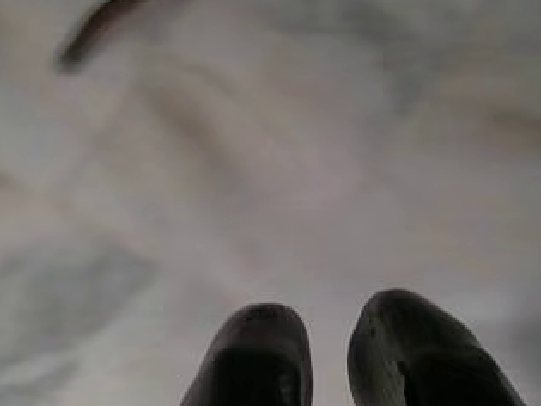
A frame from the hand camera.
Camera distance of the spot at pixel (x=253, y=83)?
A) 170.3 cm
B) 350.3 cm
C) 720.4 cm
D) 82.8 cm
D
the depth at the spot at pixel (x=90, y=129)?
A) 122.7 cm
B) 83.1 cm
B
For this image, determine the depth of the spot at pixel (x=265, y=66).
A) 83.2 cm
B) 132.3 cm
A
